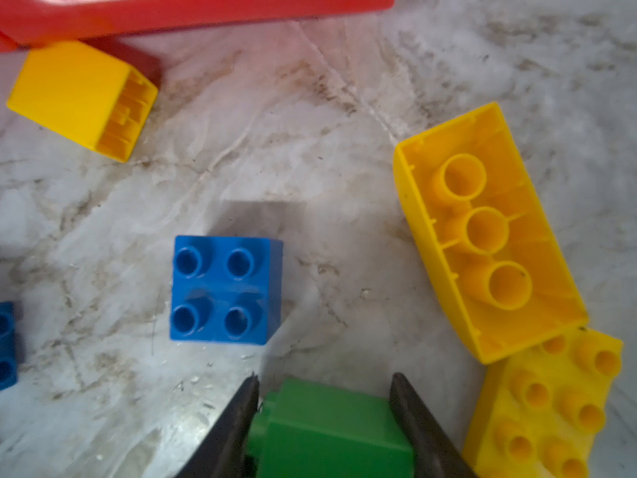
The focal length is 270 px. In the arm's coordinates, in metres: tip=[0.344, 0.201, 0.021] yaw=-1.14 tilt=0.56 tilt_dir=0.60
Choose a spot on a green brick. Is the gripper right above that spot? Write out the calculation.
Green brick: at (328, 430)
Spot straight below the gripper: (321, 388)
Gap right in the image ≈ 0.004 m
Gap up in the image ≈ -0.001 m
Image right, in the arm's axes = (cos(yaw), sin(yaw)) = (cos(-1.14), sin(-1.14)) = (0.418, -0.909)
Image up, in the arm's axes = (-sin(yaw), cos(yaw)) = (0.909, 0.418)
Move = gap right × image right + gap up × image up = 0.004 × (0.418, -0.909) + (-0.001) × (0.909, 0.418) = (0.001, -0.004) m
Target = tip + move = (0.344, 0.201) + (0.001, -0.004) = (0.345, 0.197) m
Length of the move = √(0.001² + (-0.004)²) = 0.004 m
Lined up (within 0.02 m)? 0.004 < 0.02, so yes
